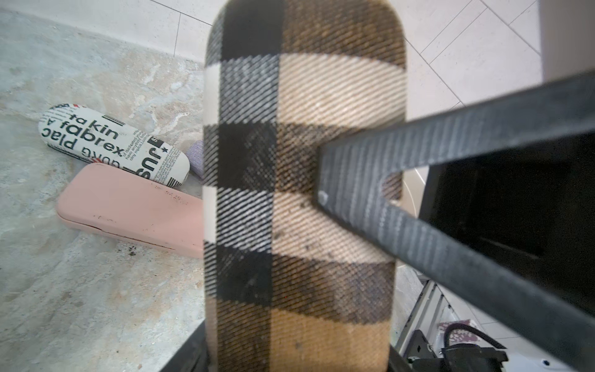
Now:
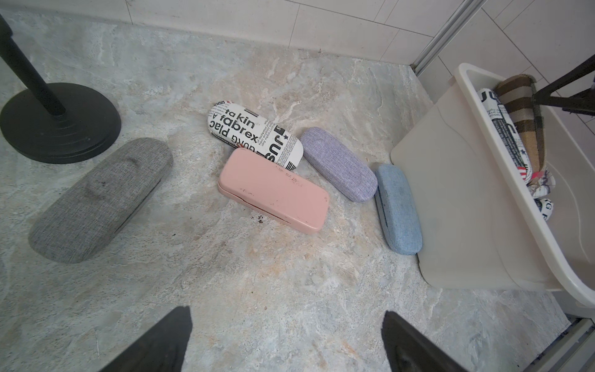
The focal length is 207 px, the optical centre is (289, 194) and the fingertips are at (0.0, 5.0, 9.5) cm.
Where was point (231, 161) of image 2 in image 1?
[76, 180]
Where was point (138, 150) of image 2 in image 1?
out of view
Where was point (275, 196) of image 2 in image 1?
[150, 219]
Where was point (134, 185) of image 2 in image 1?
out of view
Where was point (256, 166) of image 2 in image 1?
[116, 186]
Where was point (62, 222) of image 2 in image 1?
out of view
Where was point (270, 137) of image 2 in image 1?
[142, 149]
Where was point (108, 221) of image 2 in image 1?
out of view
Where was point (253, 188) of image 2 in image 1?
[113, 213]
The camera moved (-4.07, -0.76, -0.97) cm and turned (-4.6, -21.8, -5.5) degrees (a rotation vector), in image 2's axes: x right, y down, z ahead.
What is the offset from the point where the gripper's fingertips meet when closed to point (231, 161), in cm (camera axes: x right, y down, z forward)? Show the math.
In image 1: (76, 180)
Lens distortion: small
Without the rotation = (76, 180) rotated by (4.6, 21.8, 5.5) degrees = (198, 156)
Parallax in x = 198 - 231 = -33 px
Pixels from centre = 198 - 289 = -91 px
Depth = (focal length * move right - pixels from centre * move ahead) / parallax = (207 * (-4.07) - (-91) * (-0.97)) / (-33) = (-842.49 - 88.27) / (-33) = -930.76 / (-33) = 28.2 cm
Right of the camera ≈ -7.9 cm
Down from the camera ≈ -4.3 cm
Offset = (right, down, depth) - fingertips = (-7.9, -4.3, 28.2) - (0.0, 5.0, 9.5) = (-7.9, -9.3, 18.7) cm
Would the fingertips close on that exact spot? no
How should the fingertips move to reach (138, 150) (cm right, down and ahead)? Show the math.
In image 1: out of view, so can't triangulate
Estimated depth ≈ 25.5 cm
Right of the camera ≈ -18.5 cm
Down from the camera ≈ -5.2 cm
Offset = (right, down, depth) - fingertips = (-18.5, -5.2, 25.5) - (0.0, 5.0, 9.5) = (-18.5, -10.2, 16.0) cm
Would the fingertips close on that exact spot? no
